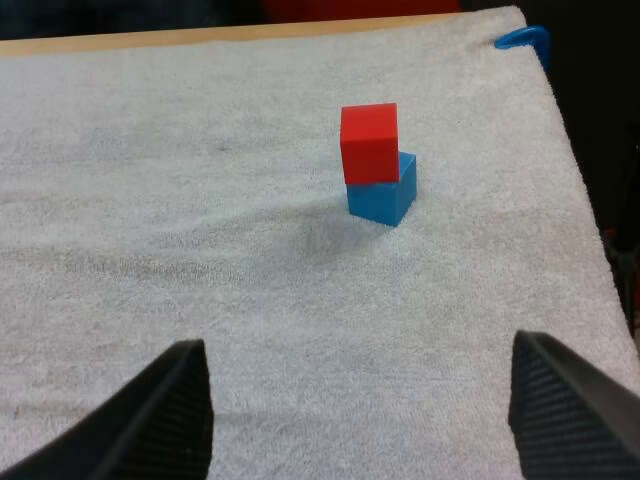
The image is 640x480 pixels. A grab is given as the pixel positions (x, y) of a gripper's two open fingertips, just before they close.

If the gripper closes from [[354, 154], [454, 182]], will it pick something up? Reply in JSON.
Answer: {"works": false, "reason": "finger_hits_object"}

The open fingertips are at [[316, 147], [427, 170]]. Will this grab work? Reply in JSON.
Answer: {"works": true}

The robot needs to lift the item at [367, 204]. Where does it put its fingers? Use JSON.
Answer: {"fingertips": [[319, 175], [422, 141]]}

